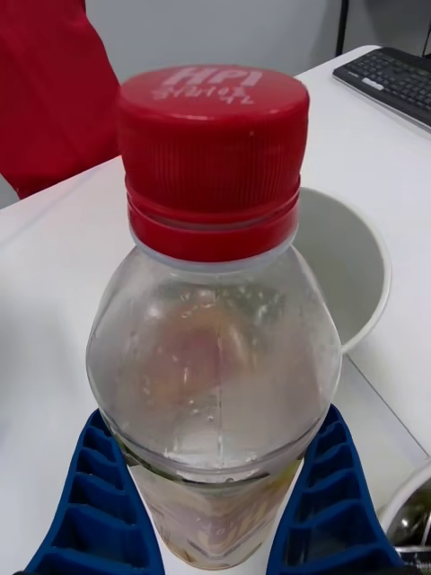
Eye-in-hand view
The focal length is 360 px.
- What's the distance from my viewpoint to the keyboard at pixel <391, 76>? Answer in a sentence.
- I'd estimate 31.9 inches.
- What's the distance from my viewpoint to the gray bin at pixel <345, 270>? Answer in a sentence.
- I'd estimate 14.8 inches.
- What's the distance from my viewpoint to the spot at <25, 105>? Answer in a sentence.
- I'd estimate 28.9 inches.
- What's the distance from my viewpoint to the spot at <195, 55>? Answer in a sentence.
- I'd estimate 61.5 inches.
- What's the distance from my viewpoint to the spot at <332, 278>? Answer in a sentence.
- I'd estimate 16.0 inches.
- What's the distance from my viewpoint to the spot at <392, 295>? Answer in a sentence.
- I'd estimate 21.0 inches.
